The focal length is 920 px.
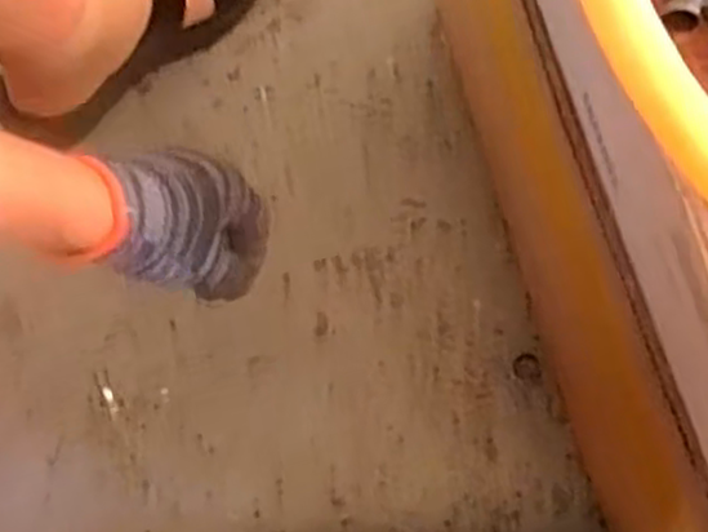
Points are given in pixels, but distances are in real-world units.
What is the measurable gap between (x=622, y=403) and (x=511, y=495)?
4.07 inches

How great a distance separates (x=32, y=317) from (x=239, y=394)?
0.526 feet

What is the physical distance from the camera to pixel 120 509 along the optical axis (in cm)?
66.0

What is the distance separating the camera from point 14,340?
26.82 inches

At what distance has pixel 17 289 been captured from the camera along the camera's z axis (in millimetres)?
681

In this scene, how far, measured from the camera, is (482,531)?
651 millimetres

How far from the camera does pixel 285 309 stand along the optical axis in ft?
2.297

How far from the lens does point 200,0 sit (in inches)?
27.40

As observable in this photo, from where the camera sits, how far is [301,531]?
25.95 inches

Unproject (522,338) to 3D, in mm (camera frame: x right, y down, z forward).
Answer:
(127, 55, 685)

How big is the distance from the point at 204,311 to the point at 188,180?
0.242 metres

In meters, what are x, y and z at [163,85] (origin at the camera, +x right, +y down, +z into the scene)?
(-0.148, -0.140, 0.725)

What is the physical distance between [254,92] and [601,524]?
417 millimetres

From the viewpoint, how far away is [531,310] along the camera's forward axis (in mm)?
686

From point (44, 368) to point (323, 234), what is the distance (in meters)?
0.227

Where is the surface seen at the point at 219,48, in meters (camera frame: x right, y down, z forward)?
(-0.105, -0.172, 0.732)

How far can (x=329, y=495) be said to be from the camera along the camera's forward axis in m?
0.667

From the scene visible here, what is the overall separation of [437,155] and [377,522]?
0.921 ft
